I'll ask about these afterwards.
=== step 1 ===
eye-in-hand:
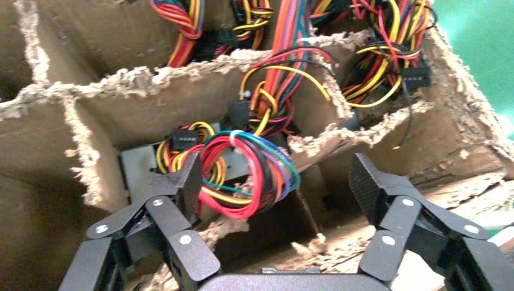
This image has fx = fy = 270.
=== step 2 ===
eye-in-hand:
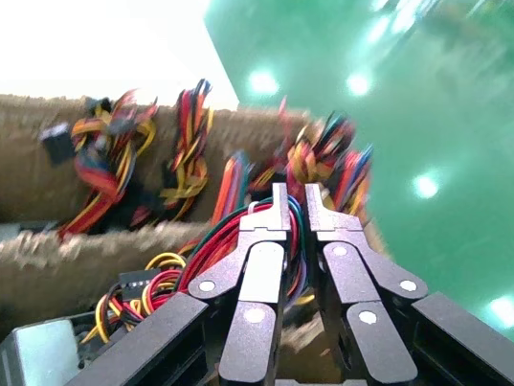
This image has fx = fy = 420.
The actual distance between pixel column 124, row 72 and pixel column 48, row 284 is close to 407 millimetres.
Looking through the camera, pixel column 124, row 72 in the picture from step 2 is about 609 millimetres away.
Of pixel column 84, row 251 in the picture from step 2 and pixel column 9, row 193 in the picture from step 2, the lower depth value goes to pixel column 84, row 251 in the picture from step 2.
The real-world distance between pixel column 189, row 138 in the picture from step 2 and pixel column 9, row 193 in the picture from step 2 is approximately 152 millimetres.
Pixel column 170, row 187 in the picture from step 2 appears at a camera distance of 333 millimetres.
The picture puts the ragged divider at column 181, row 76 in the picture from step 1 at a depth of 191 millimetres.
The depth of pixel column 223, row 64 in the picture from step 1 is 200 millimetres.
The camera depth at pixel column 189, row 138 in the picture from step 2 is 303 millimetres.
